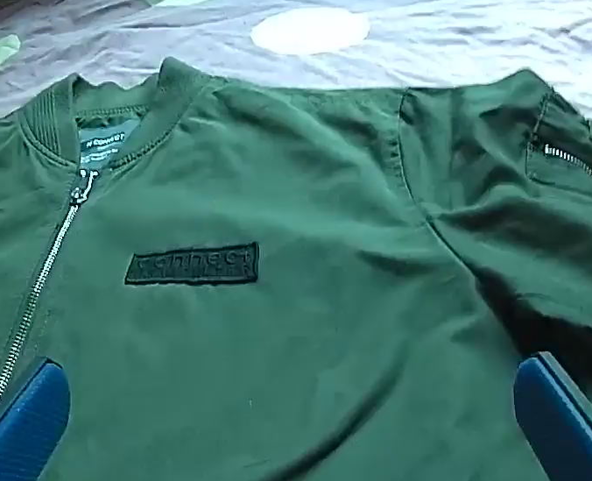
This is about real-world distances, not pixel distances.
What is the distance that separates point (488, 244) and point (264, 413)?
0.115 metres

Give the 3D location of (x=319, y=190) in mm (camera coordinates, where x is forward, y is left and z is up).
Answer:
(285, -12, 26)

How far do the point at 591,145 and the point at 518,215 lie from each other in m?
0.070

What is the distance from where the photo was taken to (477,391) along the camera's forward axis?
17.8 cm

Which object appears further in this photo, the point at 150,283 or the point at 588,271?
the point at 150,283

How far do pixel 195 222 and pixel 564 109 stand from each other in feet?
0.672

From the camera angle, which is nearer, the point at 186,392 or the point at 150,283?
the point at 186,392

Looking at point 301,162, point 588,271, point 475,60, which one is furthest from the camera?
point 475,60

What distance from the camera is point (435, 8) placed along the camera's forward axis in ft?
1.530

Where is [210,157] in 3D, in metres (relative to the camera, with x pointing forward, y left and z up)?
(0.319, 0.051, 0.049)

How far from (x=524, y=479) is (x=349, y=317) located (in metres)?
0.096

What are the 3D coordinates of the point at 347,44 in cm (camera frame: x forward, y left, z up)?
(43.3, -4.3, 16.4)

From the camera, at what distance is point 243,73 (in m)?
0.415

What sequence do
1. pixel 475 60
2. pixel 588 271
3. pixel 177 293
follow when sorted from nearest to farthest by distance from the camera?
pixel 588 271 → pixel 177 293 → pixel 475 60

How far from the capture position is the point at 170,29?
1.617ft

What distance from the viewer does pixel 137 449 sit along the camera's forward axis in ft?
0.607

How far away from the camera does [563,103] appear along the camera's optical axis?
10.32 inches

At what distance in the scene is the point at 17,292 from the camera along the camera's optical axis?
256 mm

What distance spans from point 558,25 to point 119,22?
1.438 ft

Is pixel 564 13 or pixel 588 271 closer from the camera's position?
pixel 588 271

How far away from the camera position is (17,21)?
1.961 feet

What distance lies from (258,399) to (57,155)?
0.236m

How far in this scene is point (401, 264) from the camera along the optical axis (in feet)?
0.742
